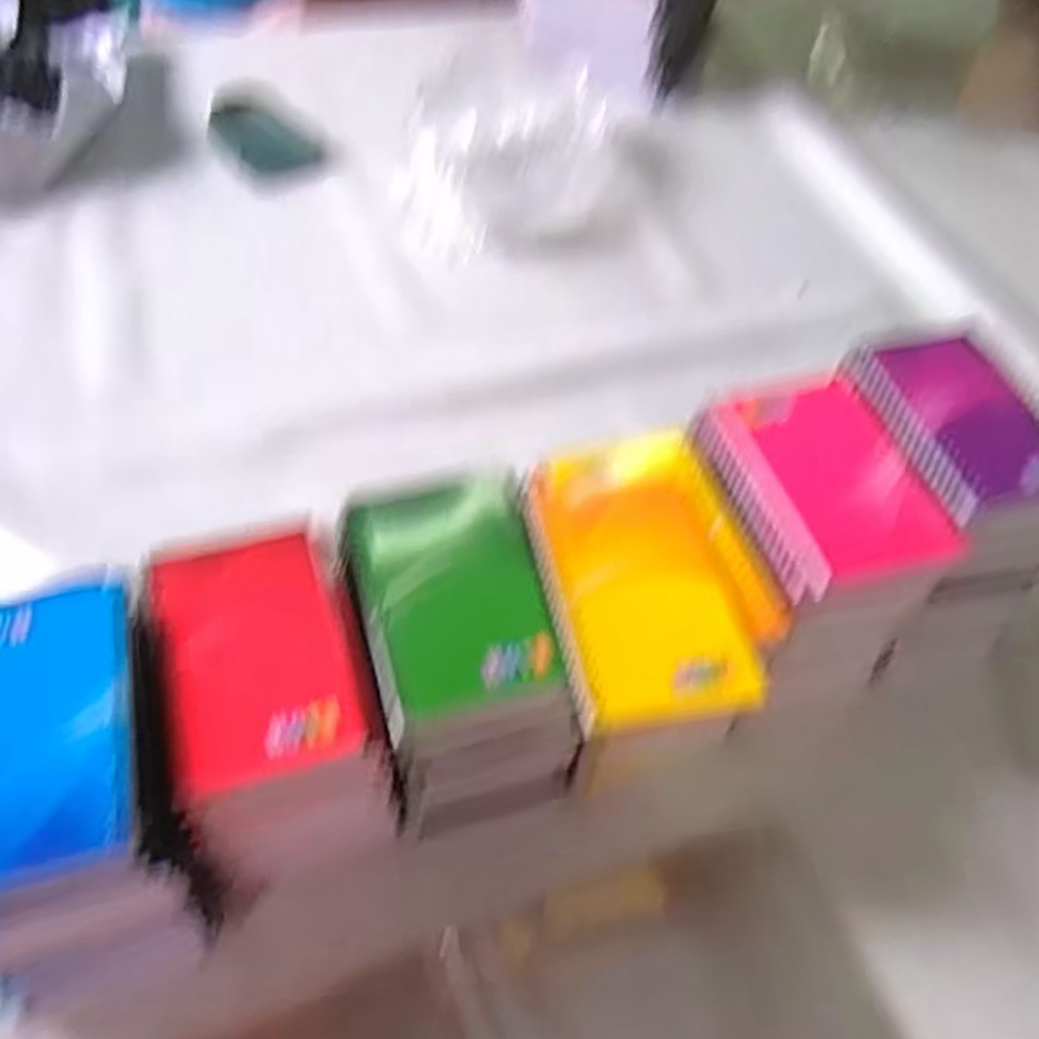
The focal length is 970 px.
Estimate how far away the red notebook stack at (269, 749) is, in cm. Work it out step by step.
Endpoints: (221, 537), (309, 873)
Physical size ≈ 17.5 cm
Size in the image = √((309 - 221)² + (873 - 537)²) = 347 px
Distance = focal length · physical size / size in the image = 970 · 17.5 / 347 = 48.9 cm
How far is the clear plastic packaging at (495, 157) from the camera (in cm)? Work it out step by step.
Endpoints: (392, 182), (621, 180)
Physical size ≈ 20.1 cm
Size in the image = √((621 - 392)² + (182 - 180)²) = 229 px
Distance = focal length · physical size / size in the image = 970 · 20.1 / 229 = 85.1 cm
